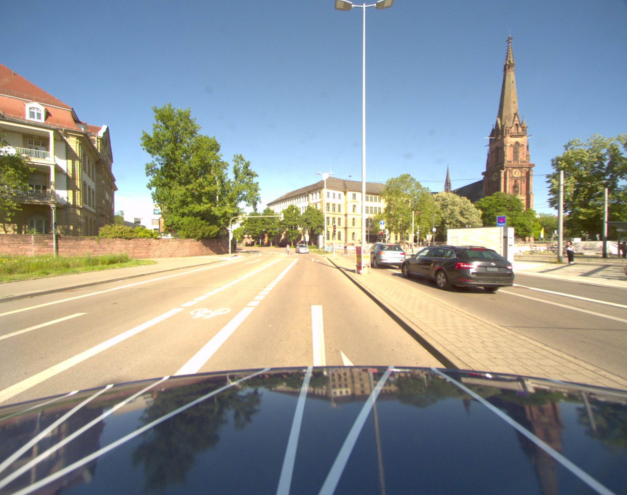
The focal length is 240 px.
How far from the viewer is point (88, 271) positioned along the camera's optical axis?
1345 cm

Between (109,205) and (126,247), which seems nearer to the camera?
(126,247)

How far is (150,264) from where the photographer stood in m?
18.4

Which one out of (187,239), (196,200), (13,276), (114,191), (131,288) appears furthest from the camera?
(114,191)

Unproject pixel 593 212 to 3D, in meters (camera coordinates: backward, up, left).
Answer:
(-38.42, 5.55, -44.40)

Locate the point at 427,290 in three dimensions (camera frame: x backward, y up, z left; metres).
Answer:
(-8.40, -1.50, -4.00)

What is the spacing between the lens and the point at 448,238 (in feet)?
66.1

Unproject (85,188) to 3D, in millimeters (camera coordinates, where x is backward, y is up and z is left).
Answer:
(-32773, 8094, 31564)

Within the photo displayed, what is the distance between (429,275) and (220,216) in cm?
2976

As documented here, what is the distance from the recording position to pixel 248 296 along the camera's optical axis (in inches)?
309

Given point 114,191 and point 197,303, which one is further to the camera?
point 114,191

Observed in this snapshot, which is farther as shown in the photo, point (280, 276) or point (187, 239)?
point (187, 239)

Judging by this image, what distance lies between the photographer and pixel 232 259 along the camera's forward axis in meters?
27.7

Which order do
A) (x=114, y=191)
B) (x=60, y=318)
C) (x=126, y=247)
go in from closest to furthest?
1. (x=60, y=318)
2. (x=126, y=247)
3. (x=114, y=191)

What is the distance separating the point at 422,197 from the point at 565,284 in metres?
54.9

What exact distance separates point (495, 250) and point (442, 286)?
13.2 metres

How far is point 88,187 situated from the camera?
33.6 metres

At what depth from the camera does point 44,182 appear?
28.1 metres

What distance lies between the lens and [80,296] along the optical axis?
849 cm

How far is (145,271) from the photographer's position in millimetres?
14805

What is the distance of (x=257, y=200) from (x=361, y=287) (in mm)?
29931

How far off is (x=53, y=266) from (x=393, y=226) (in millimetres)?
62435

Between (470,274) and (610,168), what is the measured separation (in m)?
59.2
